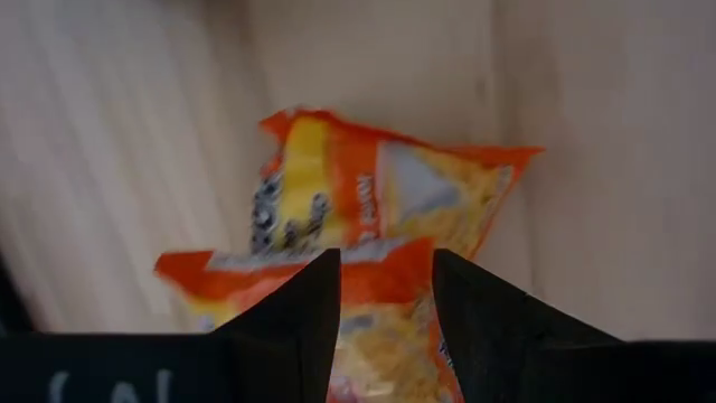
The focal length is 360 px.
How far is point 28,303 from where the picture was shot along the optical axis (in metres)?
0.285

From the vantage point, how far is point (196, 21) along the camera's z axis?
0.187 m

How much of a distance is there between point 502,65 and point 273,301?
13.9 centimetres

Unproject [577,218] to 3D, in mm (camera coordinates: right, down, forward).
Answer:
(98, 6, 163)

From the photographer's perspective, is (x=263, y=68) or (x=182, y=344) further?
(x=263, y=68)

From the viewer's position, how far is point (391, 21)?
16.2cm

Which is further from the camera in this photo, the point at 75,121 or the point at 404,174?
the point at 75,121

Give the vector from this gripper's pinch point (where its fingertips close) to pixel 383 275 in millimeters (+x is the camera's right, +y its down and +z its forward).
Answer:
(-3, 5, 14)

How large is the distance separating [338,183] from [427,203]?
0.116ft

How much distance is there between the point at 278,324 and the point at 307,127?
0.304ft

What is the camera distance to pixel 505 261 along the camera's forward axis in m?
0.176

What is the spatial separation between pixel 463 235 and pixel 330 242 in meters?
0.055

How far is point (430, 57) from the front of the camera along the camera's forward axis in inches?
6.35

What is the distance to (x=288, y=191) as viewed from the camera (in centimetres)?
14.6

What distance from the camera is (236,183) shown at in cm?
20.6

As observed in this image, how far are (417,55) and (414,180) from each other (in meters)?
0.063

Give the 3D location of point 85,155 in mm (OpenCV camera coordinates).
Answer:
(-177, -32, 230)

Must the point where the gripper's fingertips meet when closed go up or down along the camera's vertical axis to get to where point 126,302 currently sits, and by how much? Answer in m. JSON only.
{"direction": "down", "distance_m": 0.051}

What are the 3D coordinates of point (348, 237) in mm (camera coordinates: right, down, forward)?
(-5, 13, 142)

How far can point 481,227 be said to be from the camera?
15.2 centimetres

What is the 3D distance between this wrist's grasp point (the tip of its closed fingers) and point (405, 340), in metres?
0.037

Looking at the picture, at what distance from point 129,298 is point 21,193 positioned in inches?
4.19

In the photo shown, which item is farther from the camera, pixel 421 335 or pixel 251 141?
pixel 251 141

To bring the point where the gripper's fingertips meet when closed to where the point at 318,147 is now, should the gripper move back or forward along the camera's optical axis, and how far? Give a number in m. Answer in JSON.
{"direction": "forward", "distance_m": 0.030}

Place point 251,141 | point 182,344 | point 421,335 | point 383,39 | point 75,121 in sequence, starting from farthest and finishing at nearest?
point 75,121 → point 251,141 → point 383,39 → point 421,335 → point 182,344

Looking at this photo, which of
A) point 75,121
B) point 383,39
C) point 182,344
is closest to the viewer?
point 182,344

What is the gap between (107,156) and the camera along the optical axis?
0.226 meters
